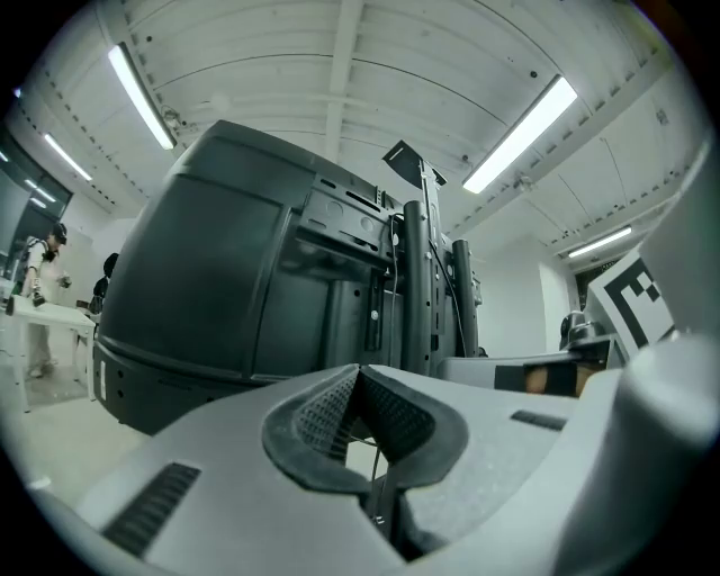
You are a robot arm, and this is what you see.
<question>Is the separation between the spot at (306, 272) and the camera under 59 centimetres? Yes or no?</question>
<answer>Yes.</answer>
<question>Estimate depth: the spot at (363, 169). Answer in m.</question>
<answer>The camera is 1.698 metres from the spot at (363, 169).</answer>
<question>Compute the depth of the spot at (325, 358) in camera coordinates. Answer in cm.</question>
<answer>About 28.0 centimetres from the camera.</answer>
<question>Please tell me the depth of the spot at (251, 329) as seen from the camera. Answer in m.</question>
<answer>Close to 0.237 metres.</answer>
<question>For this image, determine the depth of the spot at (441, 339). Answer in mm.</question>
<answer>The camera is 439 millimetres from the spot at (441, 339).</answer>
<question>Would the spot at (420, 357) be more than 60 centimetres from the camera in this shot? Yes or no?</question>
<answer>No.</answer>
